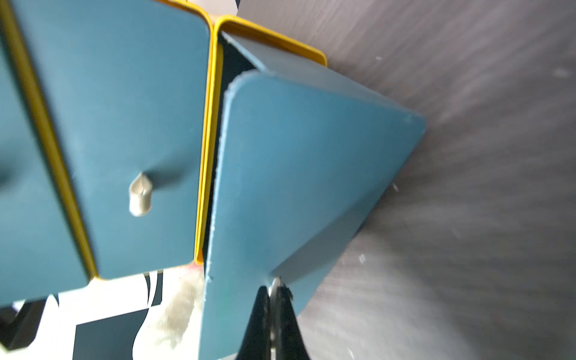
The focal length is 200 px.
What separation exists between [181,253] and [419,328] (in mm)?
170

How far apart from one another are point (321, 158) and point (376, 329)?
0.097 meters

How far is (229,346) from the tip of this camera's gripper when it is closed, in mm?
82

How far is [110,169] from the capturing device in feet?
0.378

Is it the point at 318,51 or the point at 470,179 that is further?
the point at 318,51

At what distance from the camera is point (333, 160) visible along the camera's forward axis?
7.4cm

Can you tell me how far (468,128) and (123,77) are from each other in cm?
14.7

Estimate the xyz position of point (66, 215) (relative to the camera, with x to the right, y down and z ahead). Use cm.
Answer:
(-12.6, 1.9, 11.9)

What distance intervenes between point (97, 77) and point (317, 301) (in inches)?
7.22

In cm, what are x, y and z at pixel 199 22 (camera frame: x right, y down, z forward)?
(-3.7, -7.0, 9.5)

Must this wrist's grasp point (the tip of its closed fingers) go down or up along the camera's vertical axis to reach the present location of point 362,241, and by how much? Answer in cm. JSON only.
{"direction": "up", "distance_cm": 1.9}

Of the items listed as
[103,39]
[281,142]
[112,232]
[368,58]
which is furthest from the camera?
[112,232]

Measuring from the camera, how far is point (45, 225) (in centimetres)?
11.5

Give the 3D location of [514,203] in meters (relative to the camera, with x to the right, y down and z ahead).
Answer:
(0.074, 0.006, 0.063)

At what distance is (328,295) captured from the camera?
0.142 meters

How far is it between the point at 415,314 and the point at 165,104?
0.511 feet

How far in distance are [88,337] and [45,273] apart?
466mm

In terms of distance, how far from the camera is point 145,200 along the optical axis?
0.388 ft

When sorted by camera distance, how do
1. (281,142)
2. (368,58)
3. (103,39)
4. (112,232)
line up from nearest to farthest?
(281,142)
(103,39)
(368,58)
(112,232)

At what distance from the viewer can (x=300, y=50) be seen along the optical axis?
0.123 meters

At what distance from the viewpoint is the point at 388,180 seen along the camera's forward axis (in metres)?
0.096

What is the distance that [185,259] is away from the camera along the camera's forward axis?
0.592 ft

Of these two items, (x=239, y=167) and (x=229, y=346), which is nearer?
(x=239, y=167)

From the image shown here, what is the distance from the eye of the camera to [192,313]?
1.320 feet

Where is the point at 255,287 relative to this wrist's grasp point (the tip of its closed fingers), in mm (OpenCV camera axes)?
(-13, 2, 12)

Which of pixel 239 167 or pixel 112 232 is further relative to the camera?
pixel 112 232

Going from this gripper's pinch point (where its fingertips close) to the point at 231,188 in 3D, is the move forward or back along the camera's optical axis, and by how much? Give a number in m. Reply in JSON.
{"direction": "back", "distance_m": 0.030}
